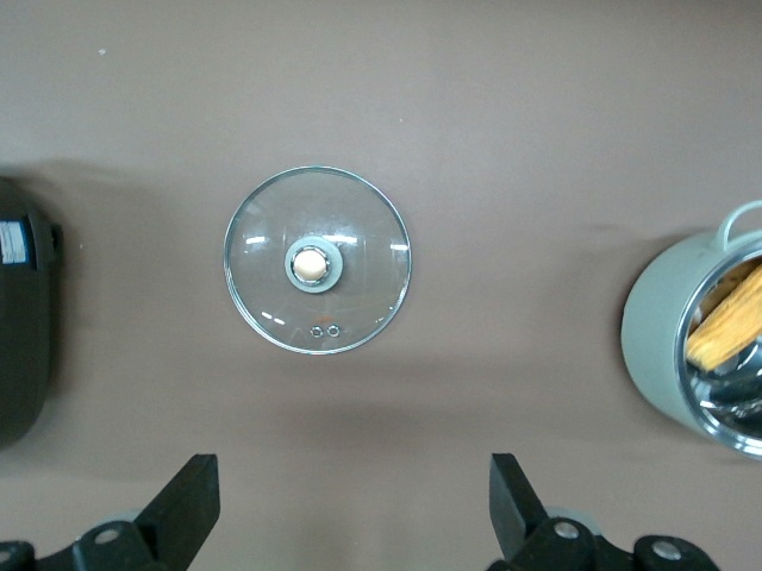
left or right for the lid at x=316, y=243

left

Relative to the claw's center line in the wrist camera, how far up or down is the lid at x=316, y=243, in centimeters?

up by 8 centimetres

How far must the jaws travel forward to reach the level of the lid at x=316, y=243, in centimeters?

40 centimetres

